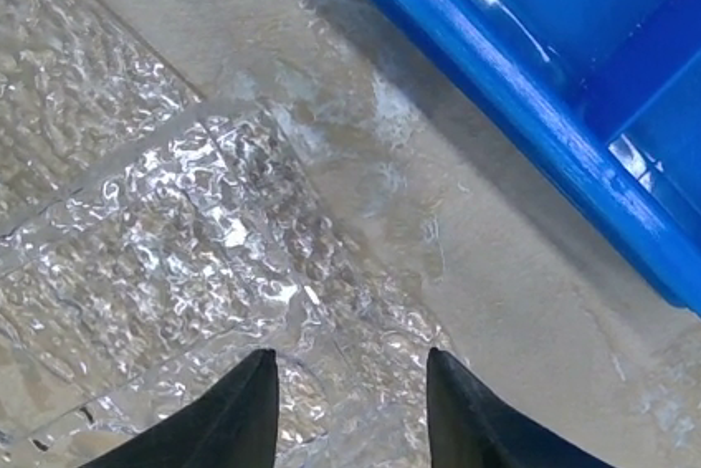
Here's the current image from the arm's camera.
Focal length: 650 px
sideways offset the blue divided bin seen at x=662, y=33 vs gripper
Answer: About 8.7 cm right.
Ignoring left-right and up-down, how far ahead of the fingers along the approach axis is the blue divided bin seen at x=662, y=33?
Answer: Approximately 8.9 cm.
